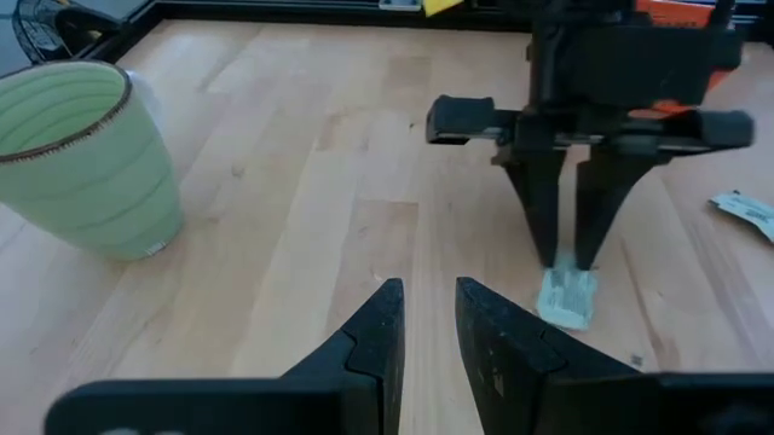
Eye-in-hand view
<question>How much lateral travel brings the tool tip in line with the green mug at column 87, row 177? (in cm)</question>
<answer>Left 16.1 cm.</answer>
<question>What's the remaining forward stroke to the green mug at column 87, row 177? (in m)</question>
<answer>About 0.092 m.</answer>
